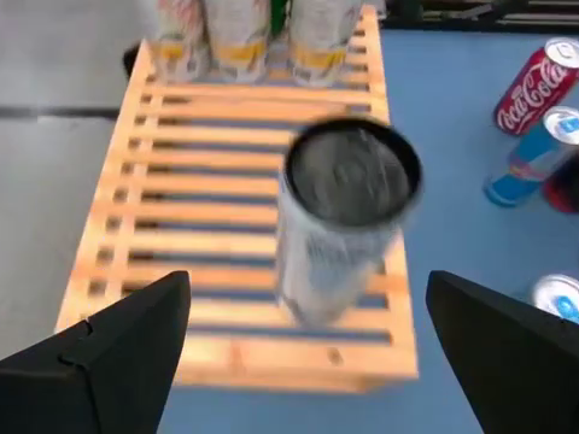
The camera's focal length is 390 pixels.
Q1. Next target the silver can near (562, 297): what gripper-frame move gets the fingertips there in metres? Number only. Count right and down and forward as positive.
A1. 0.239, 0.120, 0.193

Q2. I need to line up with the white can near (323, 18). How far sideways in metres? Number only. Count right as positive.
A2. 0.029

Q3. In the wrist camera image, does the gripper need to move up or down to point straight at the white can near (323, 18)?
A3. up

Q4. Compute the distance along the gripper's forward axis from the finger tips to the white can near (323, 18). Use metres. Number only.
A4. 0.241

